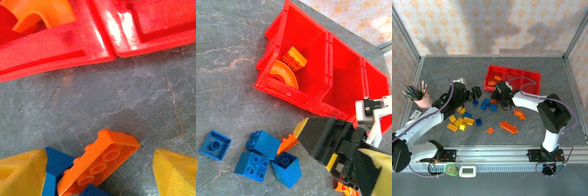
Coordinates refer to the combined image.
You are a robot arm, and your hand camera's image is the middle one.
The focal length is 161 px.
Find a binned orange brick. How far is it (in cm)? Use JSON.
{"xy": [294, 59], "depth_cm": 34.2}
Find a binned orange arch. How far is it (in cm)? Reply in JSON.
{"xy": [284, 75], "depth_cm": 32.8}
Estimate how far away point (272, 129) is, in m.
0.297
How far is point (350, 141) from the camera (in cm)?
20.3
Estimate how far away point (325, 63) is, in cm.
31.3
